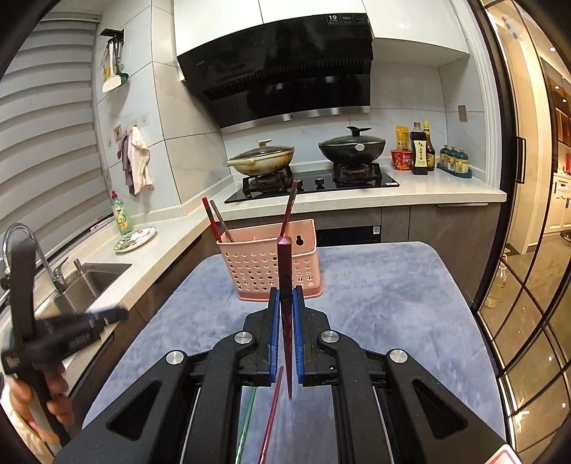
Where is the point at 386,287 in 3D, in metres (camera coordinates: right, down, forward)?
(0.202, 0.096, 0.411)

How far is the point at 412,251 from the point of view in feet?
1.62

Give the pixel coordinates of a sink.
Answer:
(89, 275)

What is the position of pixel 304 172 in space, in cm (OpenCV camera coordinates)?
(10.1, -38.5, 122.2)

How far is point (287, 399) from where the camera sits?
0.825 feet

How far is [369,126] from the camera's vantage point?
110.9 cm

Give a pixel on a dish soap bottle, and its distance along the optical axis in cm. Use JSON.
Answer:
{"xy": [121, 214], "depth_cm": 84.4}

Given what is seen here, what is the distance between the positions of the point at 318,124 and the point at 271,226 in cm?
99.0

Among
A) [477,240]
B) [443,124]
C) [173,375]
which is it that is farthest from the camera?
[443,124]

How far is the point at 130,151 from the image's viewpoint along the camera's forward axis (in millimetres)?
737

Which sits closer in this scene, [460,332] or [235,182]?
[460,332]

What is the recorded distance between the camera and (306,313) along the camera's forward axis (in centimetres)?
9.5

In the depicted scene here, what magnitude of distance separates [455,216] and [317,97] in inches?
35.03

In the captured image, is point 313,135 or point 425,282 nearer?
point 425,282

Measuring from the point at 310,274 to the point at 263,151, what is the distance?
71.7cm

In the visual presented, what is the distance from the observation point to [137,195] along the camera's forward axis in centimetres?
90.1

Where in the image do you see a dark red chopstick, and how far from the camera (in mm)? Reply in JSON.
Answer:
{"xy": [284, 250], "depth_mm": 96}

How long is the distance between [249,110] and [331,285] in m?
1.07

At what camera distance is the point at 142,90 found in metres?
0.65

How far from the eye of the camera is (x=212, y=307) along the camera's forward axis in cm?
46.2

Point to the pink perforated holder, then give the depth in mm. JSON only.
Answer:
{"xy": [257, 268], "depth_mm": 418}
